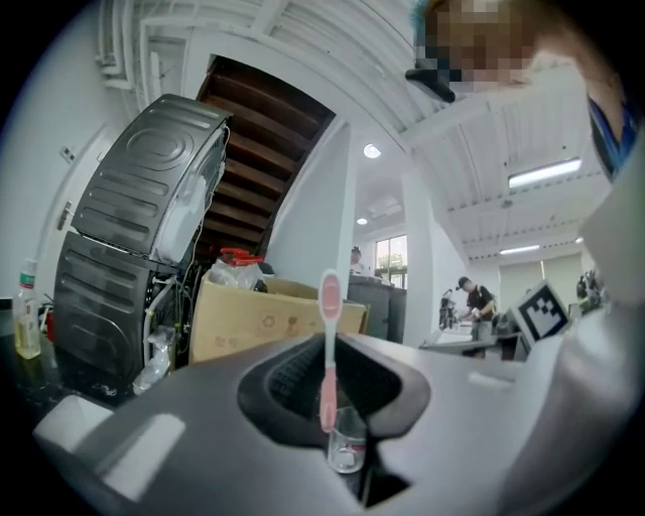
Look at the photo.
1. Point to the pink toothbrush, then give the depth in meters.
(330, 354), 0.10 m
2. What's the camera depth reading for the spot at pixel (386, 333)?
1.15 m.
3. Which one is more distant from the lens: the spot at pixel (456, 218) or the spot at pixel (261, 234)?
The spot at pixel (456, 218).
